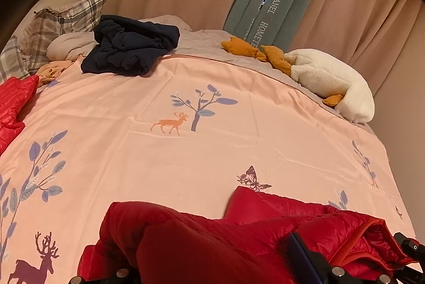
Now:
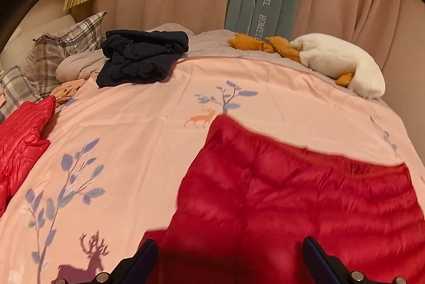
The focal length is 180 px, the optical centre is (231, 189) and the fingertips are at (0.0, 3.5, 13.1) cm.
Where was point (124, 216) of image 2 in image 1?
[75, 221]
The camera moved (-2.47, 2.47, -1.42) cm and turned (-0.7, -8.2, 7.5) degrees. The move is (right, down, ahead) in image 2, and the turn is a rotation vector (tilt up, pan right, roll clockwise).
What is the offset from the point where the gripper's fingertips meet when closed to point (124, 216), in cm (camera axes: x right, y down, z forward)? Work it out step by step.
Same point in image 1: (75, 221)
Lens distortion: too large to triangulate
Depth ≈ 19.3 cm
Right of the camera ≈ -13.1 cm
Down from the camera ≈ 3.4 cm
From the fingertips = (right, down, depth) - fingertips = (-13.1, 3.4, 19.3) - (0.0, 3.5, 13.1) = (-13.1, -0.1, 6.2) cm
Is that point where the fingertips would close? no
